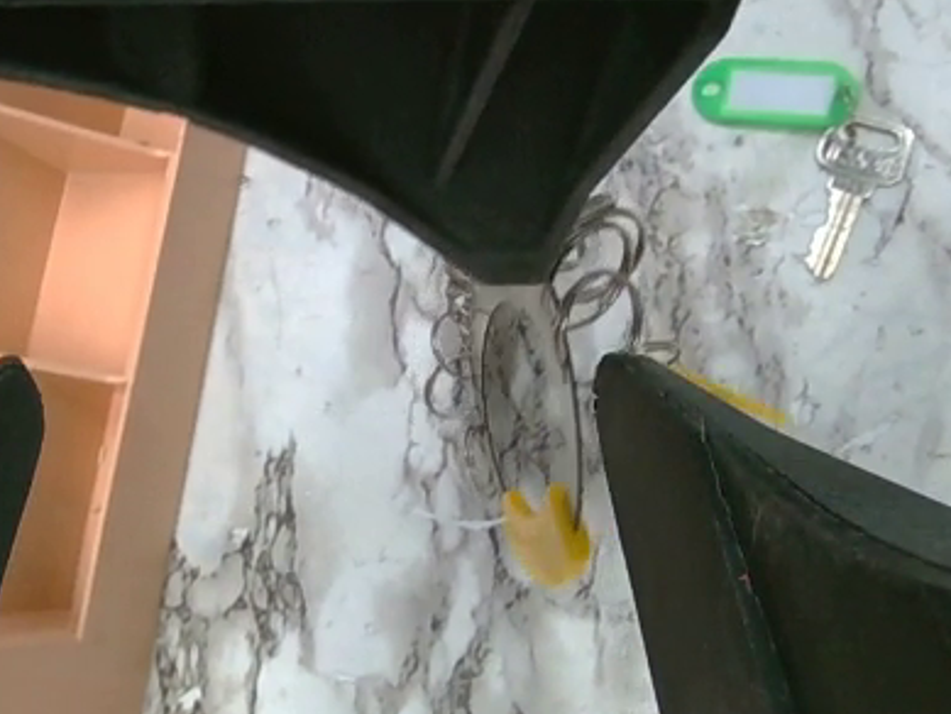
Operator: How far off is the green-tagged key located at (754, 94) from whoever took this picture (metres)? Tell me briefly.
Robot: Roughly 0.302 m from the viewpoint.
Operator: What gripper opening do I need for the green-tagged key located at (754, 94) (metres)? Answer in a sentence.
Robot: It measures about 0.023 m.
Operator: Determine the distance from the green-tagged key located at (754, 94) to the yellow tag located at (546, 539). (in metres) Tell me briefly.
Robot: Approximately 0.153 m.
